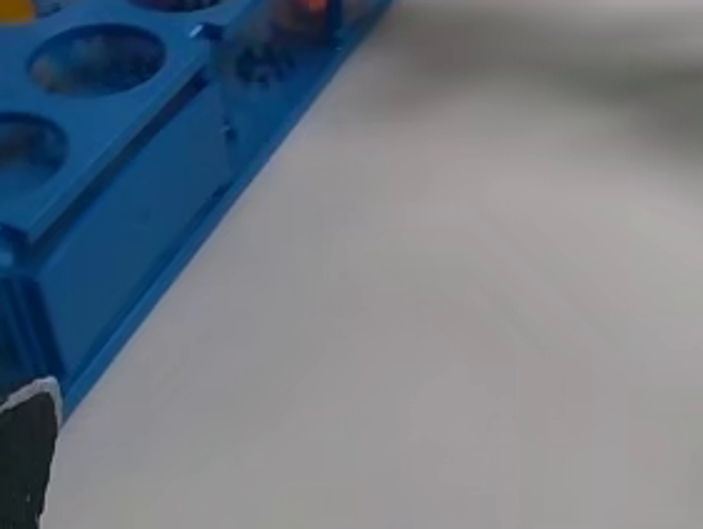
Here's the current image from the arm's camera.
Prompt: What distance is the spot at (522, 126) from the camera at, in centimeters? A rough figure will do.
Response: 26 cm

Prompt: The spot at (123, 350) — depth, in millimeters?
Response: 205 mm

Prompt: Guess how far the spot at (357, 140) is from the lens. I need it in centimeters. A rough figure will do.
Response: 26 cm

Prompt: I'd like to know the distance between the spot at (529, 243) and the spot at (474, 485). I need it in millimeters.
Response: 70 mm

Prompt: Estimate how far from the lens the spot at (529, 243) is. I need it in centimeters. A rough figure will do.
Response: 23 cm

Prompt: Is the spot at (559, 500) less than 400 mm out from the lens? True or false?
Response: true

